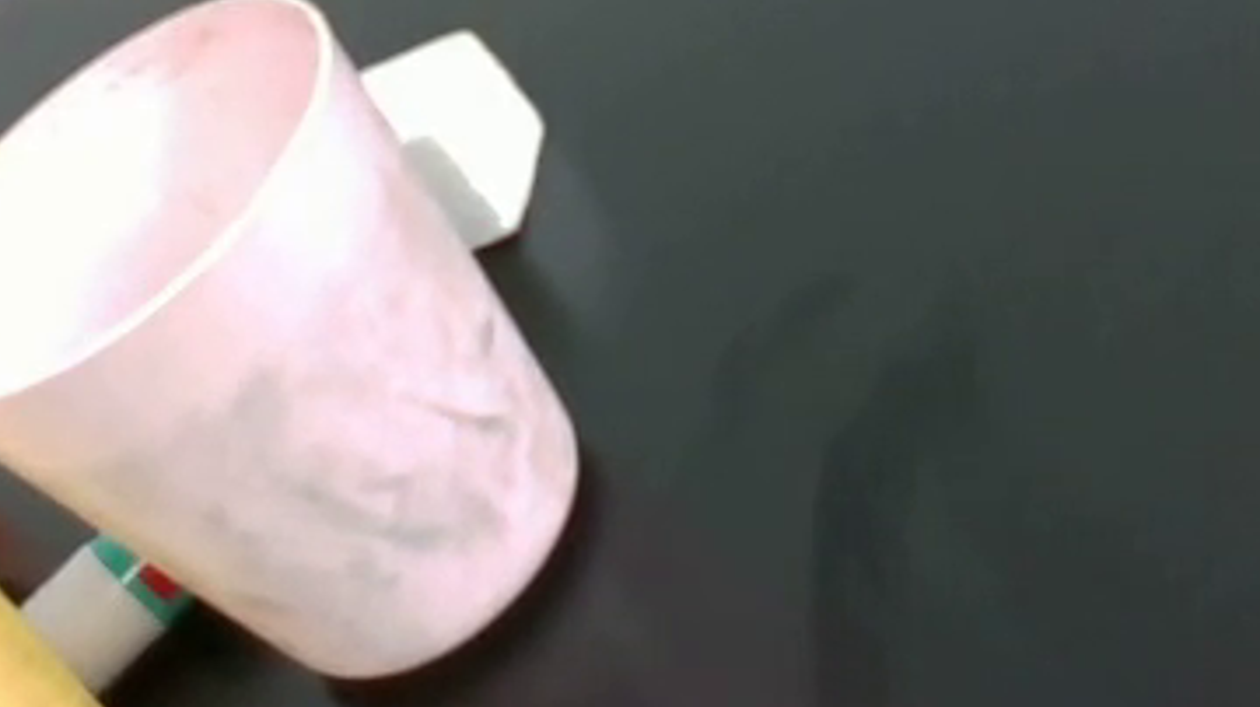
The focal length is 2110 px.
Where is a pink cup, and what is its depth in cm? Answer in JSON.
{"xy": [257, 365], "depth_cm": 23.5}
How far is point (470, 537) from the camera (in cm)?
26.7
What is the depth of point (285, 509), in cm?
24.9
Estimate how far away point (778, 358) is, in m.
0.282
